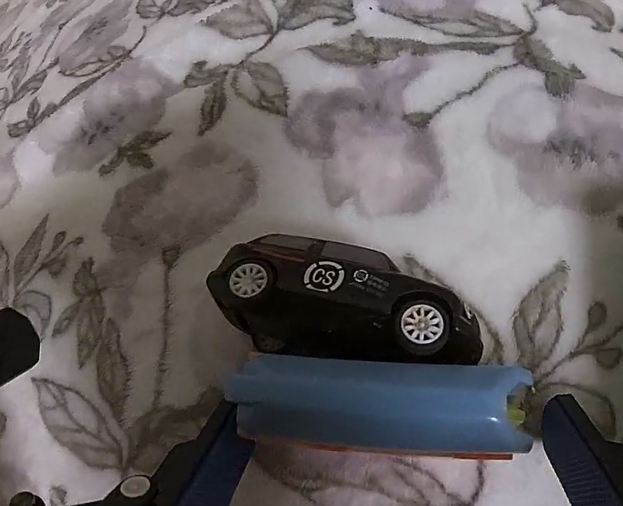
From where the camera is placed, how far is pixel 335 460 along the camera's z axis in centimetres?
11.7

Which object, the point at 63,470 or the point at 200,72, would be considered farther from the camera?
the point at 200,72

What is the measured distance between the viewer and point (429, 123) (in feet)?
0.489

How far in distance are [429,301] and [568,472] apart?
5.6 centimetres

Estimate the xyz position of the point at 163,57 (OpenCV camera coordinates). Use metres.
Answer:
(-0.076, -0.095, 0.186)

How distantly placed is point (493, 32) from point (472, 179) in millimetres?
80

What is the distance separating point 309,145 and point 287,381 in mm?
94

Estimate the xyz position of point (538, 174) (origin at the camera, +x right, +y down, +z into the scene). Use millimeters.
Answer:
(78, -29, 133)

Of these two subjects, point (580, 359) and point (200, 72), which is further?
point (200, 72)

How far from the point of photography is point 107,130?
0.190 metres

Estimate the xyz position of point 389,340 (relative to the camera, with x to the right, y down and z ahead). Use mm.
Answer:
(18, 20, 96)

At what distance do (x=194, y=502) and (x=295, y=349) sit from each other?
47mm

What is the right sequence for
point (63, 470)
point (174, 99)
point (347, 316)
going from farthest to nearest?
point (174, 99)
point (63, 470)
point (347, 316)

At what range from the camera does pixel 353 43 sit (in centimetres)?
17.1

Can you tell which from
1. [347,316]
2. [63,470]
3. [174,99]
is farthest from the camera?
[174,99]

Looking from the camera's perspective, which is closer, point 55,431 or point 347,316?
point 347,316

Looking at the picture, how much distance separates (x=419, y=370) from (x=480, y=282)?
51 mm

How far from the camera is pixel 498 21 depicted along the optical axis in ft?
0.529

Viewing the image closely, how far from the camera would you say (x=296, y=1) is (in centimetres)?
18.2

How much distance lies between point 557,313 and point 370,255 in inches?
2.46

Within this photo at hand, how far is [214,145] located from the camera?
16.8 cm

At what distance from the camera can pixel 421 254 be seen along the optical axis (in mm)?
133

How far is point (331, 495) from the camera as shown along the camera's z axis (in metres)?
0.113
